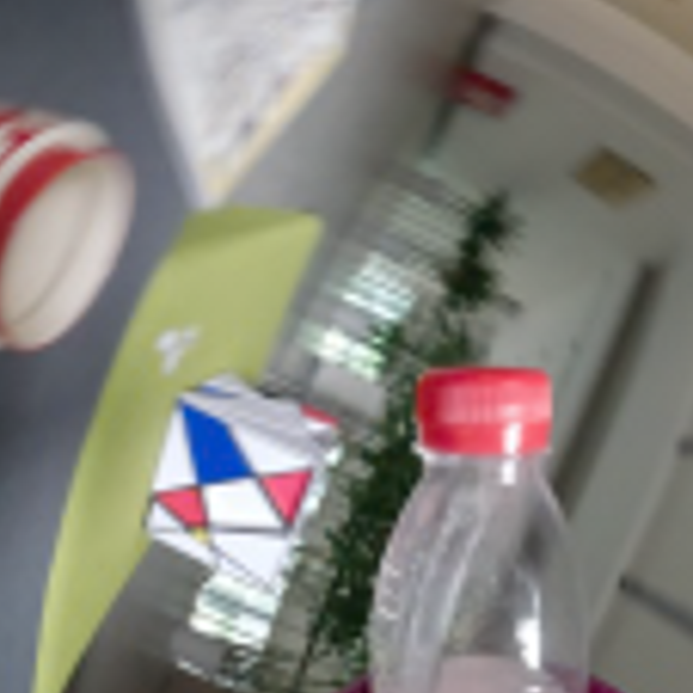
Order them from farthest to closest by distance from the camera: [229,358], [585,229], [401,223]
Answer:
[401,223] > [585,229] > [229,358]

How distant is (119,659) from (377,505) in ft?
6.379

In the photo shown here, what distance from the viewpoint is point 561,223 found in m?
6.252

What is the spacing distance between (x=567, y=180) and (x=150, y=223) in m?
5.865

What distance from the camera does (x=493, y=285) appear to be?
19.937ft

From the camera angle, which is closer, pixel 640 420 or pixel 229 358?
pixel 229 358

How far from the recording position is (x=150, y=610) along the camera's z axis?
2634 millimetres

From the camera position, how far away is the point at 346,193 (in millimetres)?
3393

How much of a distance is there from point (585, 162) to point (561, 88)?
3.214 feet

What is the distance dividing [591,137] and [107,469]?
5255 mm

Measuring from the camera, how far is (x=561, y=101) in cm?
437.0

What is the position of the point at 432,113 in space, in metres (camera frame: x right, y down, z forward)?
(0.692, -2.314, 4.869)

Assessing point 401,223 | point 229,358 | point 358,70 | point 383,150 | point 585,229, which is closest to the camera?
point 229,358

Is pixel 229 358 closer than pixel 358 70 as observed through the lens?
Yes

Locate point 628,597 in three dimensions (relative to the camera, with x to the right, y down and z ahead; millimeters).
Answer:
(2089, 1861, 3310)

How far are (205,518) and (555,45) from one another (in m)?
4.560

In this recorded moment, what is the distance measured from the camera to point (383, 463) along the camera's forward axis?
3.437 meters

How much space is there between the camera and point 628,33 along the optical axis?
381.5 cm

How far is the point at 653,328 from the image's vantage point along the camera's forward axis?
4898 mm

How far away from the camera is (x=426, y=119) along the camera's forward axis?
4.723 meters

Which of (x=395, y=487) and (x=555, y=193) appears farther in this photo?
(x=555, y=193)

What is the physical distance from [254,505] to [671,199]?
541.4cm

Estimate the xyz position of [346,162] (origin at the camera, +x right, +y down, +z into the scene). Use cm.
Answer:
(-4.6, -103.8, 290.4)
